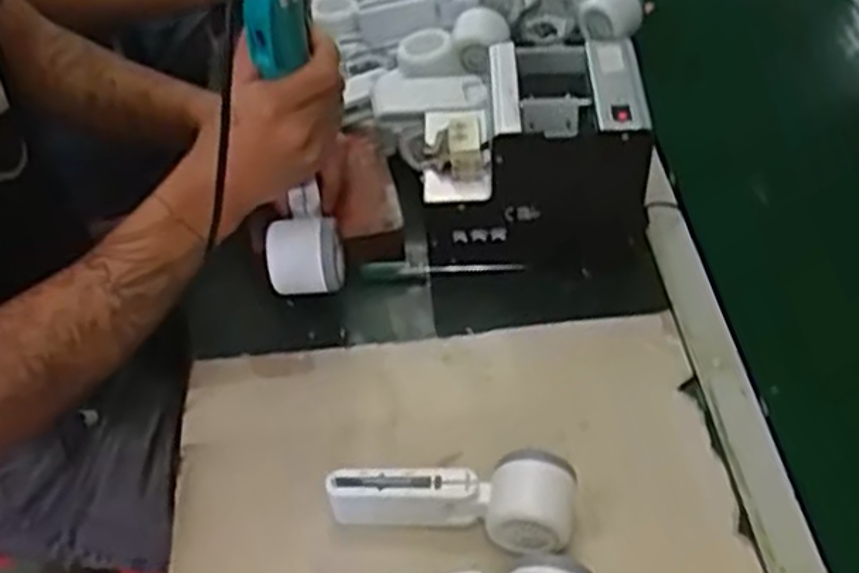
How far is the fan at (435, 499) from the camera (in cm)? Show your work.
Edges: (328, 502), (575, 502)
True size ≈ 17.1 cm
Size in pixels = 575 − 328 = 247 px
Focal length ≈ 930 px
Depth = focal length × true size ÷ size in pixels = 930 × 17.1 ÷ 247 = 64.4 cm
